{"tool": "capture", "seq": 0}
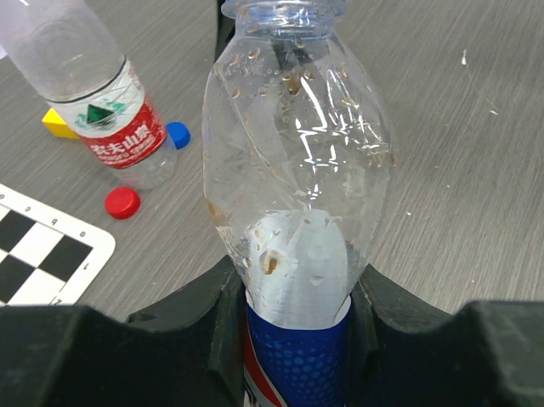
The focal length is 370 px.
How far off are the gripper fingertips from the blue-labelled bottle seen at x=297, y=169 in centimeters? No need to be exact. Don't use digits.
seven centimetres
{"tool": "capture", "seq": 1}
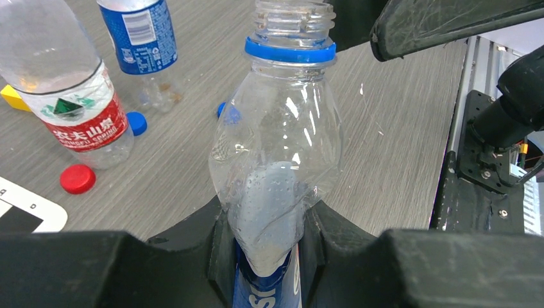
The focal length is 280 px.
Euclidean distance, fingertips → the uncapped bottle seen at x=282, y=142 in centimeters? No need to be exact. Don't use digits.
six centimetres
